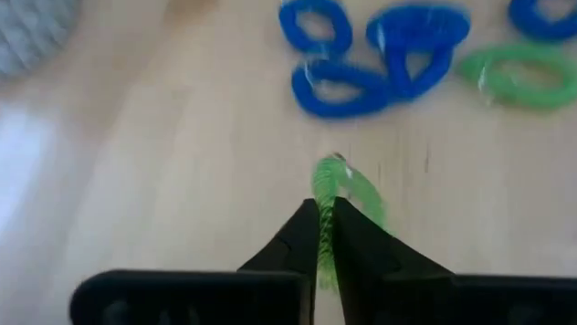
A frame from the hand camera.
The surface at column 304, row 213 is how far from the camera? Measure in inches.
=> Roughly 3.6 in.
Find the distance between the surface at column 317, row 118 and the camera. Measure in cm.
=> It's about 17.6 cm away.
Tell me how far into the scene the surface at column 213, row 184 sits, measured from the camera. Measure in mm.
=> The camera is 170 mm from the surface at column 213, row 184.
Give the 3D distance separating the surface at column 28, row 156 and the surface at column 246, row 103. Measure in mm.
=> Just about 155 mm.
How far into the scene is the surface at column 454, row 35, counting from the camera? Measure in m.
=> The surface at column 454, row 35 sits about 0.166 m away.
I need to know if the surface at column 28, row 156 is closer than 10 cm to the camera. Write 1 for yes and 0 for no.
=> 0
